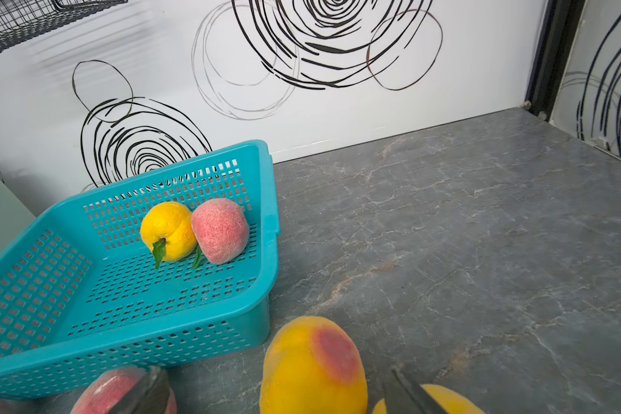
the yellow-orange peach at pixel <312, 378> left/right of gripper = right
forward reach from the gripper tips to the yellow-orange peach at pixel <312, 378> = 38 mm
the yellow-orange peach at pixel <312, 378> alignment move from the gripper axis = right 21 mm, then down 77 mm
